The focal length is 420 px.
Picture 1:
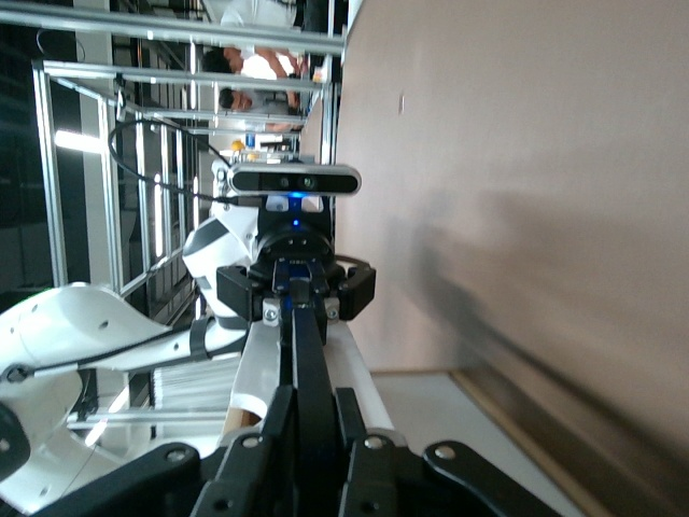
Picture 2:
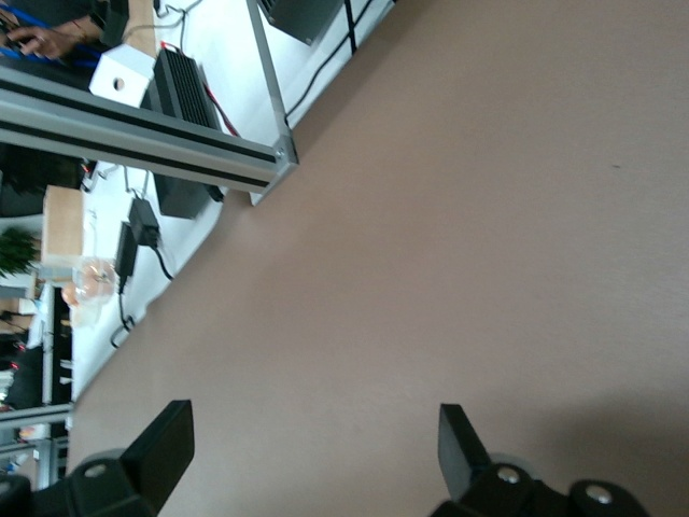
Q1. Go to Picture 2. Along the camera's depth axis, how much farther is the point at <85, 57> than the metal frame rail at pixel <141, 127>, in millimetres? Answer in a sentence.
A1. Along the optical axis, the point at <85, 57> is offset behind the metal frame rail at pixel <141, 127> by 875 mm.

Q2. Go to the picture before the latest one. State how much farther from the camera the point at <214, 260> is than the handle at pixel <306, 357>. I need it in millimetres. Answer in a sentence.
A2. How much farther the point at <214, 260> is than the handle at pixel <306, 357> from the camera: 248 mm.

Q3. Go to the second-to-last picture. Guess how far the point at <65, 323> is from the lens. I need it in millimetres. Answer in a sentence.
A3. The point at <65, 323> lies at roughly 448 mm from the camera.

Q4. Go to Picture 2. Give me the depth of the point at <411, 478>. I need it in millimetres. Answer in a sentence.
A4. By my estimate, the point at <411, 478> is 288 mm from the camera.

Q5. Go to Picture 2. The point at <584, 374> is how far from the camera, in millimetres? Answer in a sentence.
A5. The point at <584, 374> lies at roughly 213 mm from the camera.

